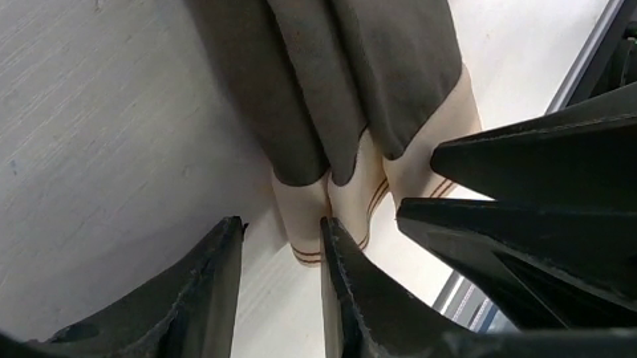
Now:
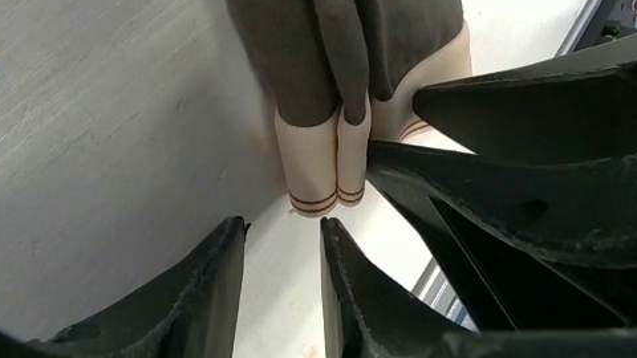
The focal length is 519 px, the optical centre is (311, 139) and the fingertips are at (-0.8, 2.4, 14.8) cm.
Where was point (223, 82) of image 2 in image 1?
[223, 146]
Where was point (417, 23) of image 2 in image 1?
[414, 79]
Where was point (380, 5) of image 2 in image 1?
[373, 69]
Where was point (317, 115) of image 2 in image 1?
[308, 176]
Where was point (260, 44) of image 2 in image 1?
[251, 113]
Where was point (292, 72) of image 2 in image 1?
[283, 137]
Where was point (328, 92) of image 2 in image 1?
[316, 155]
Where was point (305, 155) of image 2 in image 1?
[301, 211]
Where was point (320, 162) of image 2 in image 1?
[317, 216]
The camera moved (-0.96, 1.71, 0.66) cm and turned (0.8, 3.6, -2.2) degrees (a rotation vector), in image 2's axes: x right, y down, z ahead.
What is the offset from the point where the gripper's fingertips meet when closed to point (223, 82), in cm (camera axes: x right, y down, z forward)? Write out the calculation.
Same point in image 1: (223, 146)
Lens distortion: small
With the camera's turn undone = (223, 146) rotated by (-0.8, -3.6, 2.2) degrees = (189, 149)
Disparity in y = 149 - 82 = 67 px
Pixels from centre = 149 - 139 = 10 px
Depth = (focal length * move down - pixels from centre * move ahead) / disparity = (519 * 1.71 - 10 * 0.66) / 67 = (887.49 - 6.6) / 67 = 880.89 / 67 = 13.1 cm
Right of the camera = (x - centre x) * depth / focal length = (223 - 311) * 13.1 / 519 = -2.2 cm
Down from the camera = (y - centre y) * depth / focal length = (82 - 139) * 13.1 / 519 = -1.4 cm
Offset = (right, down, depth) - fingertips = (-2.2, -1.4, 13.1) - (-0.8, 2.4, 14.8) = (-1.4, -3.8, -1.7) cm
Would the fingertips close on that exact spot? no
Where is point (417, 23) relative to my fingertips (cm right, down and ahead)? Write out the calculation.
Same point in image 1: (414, 79)
Lens distortion: small
With the camera's turn undone = (414, 79) rotated by (-0.8, -3.6, 2.2) degrees = (382, 90)
Disparity in y = 90 - 23 = 67 px
Pixels from centre = 90 - 139 = -49 px
Depth = (focal length * move down - pixels from centre * move ahead) / disparity = (519 * 1.71 - (-49) * 0.66) / 67 = (887.49 - (-32.34)) / 67 = 919.83 / 67 = 13.7 cm
Right of the camera = (x - centre x) * depth / focal length = (417 - 311) * 13.7 / 519 = 2.8 cm
Down from the camera = (y - centre y) * depth / focal length = (23 - 139) * 13.7 / 519 = -3.1 cm
Offset = (right, down, depth) - fingertips = (2.8, -3.1, 13.7) - (-0.8, 2.4, 14.8) = (3.6, -5.5, -1.1) cm
Would the fingertips close on that exact spot? no
